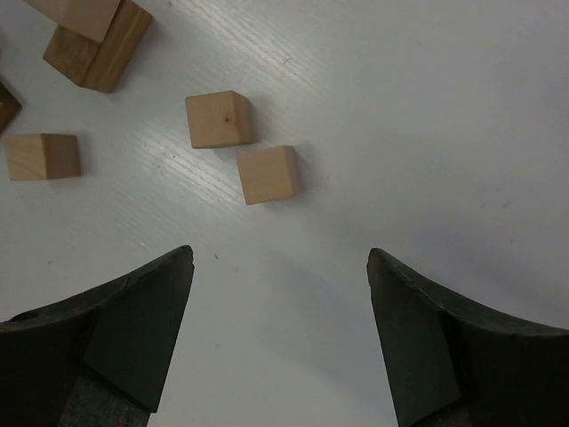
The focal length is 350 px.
Sweeping the tan block @ <87, 18> closer to the turned block @ <218, 116>: fingers go on which side of the tan block @ <87, 18>, right or left, in the camera view? left
Which side of the tan block @ <87, 18>, left or right in the camera view, faces away from the turned block @ <218, 116>? left
